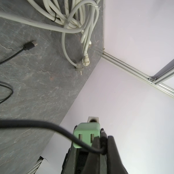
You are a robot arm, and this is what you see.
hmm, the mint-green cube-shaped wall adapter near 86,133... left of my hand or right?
Hmm, left.
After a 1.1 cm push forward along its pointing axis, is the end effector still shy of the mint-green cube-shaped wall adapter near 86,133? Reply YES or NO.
YES
